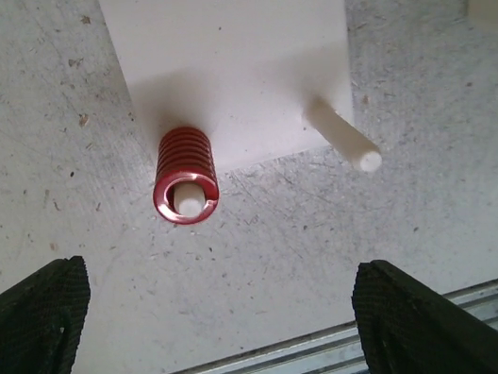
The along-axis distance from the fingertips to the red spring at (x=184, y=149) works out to 90 millimetres.
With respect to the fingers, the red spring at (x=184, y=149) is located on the left.
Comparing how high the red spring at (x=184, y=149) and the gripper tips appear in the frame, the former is higher.
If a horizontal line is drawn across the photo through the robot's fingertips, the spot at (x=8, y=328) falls below it.
